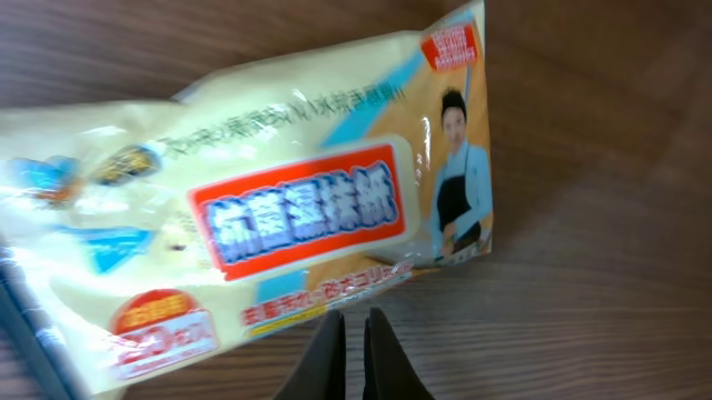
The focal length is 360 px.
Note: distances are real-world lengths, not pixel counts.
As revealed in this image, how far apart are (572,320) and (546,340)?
0.030m

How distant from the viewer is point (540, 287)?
27.2 cm

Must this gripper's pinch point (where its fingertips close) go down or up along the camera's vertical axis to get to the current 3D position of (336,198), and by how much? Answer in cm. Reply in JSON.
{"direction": "up", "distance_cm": 3.5}

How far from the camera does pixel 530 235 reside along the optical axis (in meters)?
0.253

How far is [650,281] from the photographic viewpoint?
334mm

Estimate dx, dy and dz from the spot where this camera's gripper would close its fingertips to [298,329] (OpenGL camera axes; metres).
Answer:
(-0.031, -0.037, -0.104)

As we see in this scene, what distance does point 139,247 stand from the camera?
0.128 m

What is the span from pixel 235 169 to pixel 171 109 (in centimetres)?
3.1

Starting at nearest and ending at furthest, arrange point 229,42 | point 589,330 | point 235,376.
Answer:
point 229,42
point 235,376
point 589,330

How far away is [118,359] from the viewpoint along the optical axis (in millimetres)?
136

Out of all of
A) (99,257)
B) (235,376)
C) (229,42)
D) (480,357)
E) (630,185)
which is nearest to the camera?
(99,257)

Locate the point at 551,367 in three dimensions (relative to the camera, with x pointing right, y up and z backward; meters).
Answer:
(0.166, -0.142, -0.305)

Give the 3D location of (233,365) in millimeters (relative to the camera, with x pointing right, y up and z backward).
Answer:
(-65, -86, -189)

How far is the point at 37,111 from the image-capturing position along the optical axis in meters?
0.129

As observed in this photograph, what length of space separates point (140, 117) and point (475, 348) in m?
0.251

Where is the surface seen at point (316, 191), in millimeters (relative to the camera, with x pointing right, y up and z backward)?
(-16, 4, -146)

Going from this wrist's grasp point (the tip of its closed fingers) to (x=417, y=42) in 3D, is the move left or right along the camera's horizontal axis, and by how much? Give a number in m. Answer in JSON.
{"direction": "right", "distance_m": 0.027}

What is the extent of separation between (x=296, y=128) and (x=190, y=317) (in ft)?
0.280

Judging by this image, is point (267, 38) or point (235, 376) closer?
point (267, 38)

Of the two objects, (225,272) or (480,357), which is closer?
(225,272)

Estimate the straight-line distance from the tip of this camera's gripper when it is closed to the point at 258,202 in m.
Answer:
0.066

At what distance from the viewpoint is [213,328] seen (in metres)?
0.147

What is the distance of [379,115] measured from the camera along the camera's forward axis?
15.0cm

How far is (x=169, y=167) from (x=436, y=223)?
0.389 feet

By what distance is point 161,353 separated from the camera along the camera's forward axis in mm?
142

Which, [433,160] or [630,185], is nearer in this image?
[433,160]

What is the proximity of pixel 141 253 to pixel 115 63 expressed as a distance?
0.244 ft
